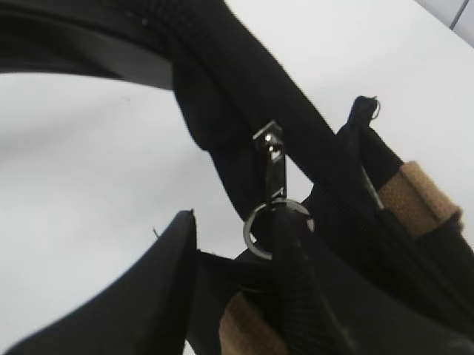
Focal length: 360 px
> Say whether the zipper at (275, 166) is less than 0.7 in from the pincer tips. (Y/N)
N
